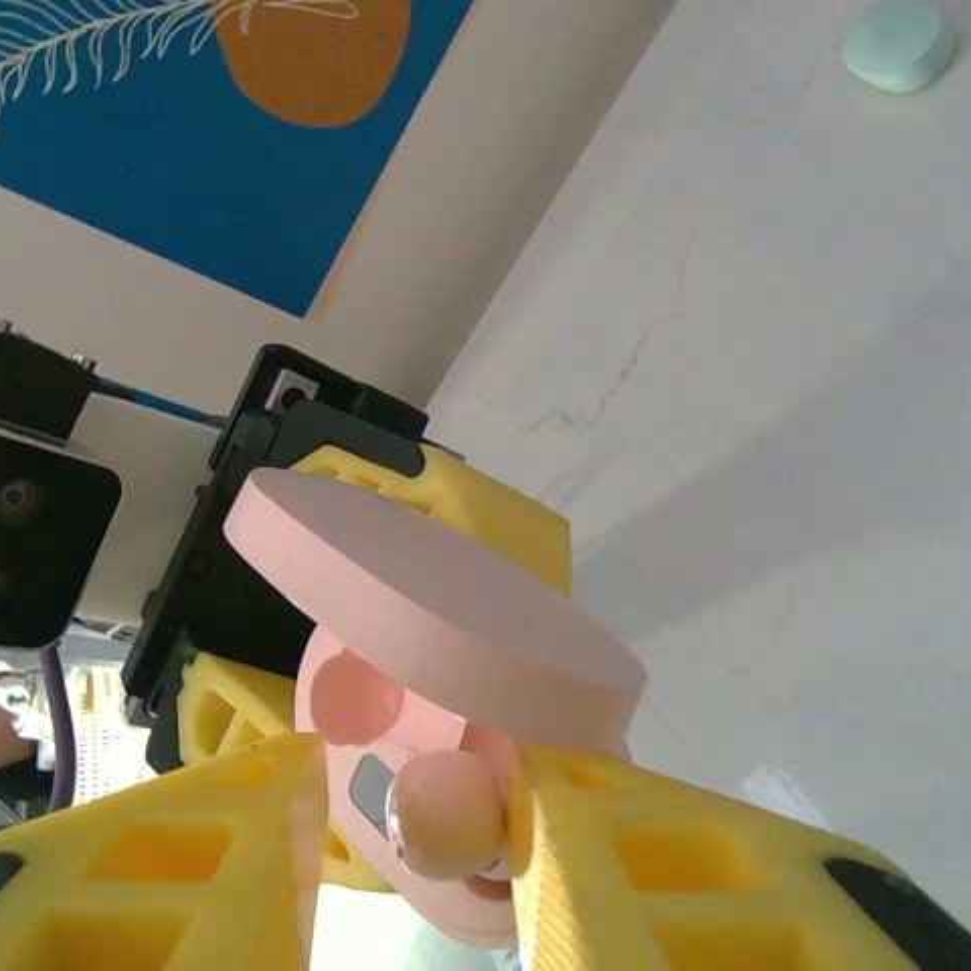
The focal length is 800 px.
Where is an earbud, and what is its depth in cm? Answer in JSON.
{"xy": [452, 820], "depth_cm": 9.0}
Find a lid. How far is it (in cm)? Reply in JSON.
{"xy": [433, 587], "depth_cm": 8.7}
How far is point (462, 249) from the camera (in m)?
0.752
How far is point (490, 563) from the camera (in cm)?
10.4
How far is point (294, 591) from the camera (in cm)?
8.9
